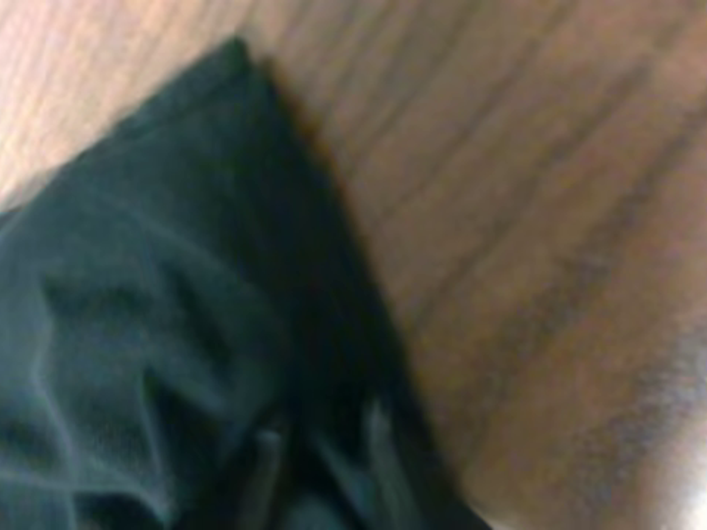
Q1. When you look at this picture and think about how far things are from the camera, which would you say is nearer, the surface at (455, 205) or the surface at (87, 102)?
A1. the surface at (455, 205)

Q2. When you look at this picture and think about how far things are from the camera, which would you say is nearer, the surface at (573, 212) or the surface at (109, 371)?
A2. the surface at (573, 212)

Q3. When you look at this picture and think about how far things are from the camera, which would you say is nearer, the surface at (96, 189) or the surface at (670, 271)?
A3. the surface at (670, 271)

